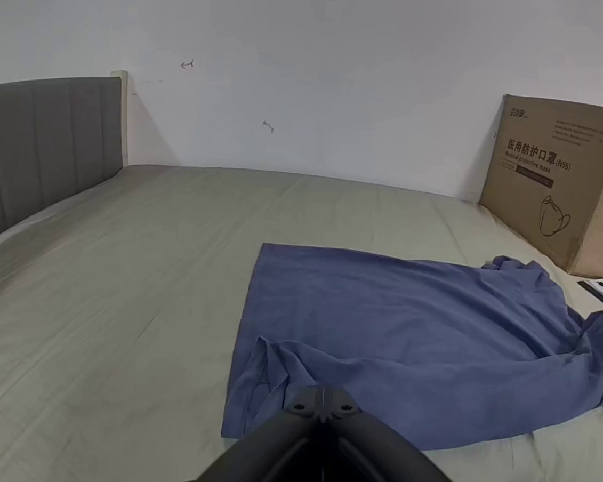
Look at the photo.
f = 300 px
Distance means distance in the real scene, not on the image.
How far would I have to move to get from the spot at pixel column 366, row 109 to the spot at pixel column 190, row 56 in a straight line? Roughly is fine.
approx. 69cm
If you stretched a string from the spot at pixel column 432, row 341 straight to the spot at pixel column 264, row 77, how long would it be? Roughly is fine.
approx. 102cm
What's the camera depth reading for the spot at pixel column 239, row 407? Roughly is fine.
approx. 25cm
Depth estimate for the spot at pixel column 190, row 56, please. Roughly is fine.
approx. 95cm
